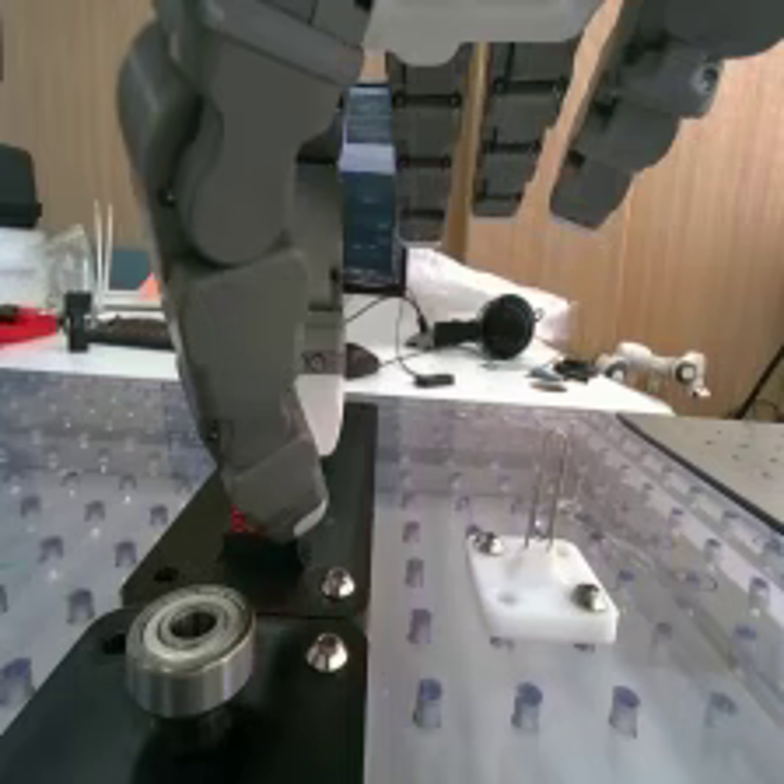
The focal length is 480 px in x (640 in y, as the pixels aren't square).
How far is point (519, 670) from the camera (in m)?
0.127
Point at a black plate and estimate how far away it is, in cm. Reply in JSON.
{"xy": [355, 498], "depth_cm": 18.9}
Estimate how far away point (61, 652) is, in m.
0.123
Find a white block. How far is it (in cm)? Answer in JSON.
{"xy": [523, 593], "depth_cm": 14.4}
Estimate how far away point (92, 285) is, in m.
1.095
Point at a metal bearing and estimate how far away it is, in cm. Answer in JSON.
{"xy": [190, 652], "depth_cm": 8.9}
